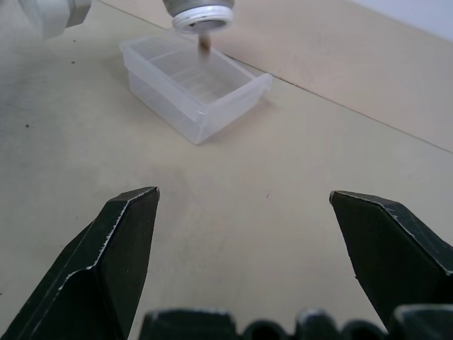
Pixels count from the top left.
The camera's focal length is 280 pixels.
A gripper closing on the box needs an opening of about twelve centimetres.
